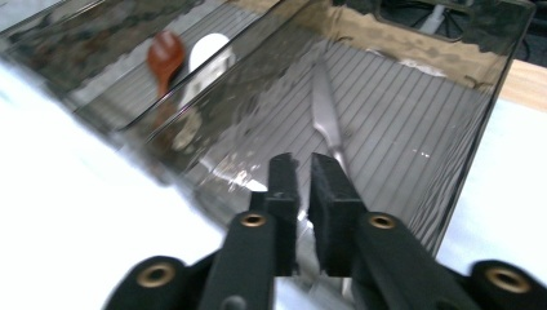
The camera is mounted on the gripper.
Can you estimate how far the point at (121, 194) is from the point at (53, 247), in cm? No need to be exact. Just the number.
6

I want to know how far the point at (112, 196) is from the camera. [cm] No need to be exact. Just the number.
23

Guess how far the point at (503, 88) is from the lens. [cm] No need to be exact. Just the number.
29

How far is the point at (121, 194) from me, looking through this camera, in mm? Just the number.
230

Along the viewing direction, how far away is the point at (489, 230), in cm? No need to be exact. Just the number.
19

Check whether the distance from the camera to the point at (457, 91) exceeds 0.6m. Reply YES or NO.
NO

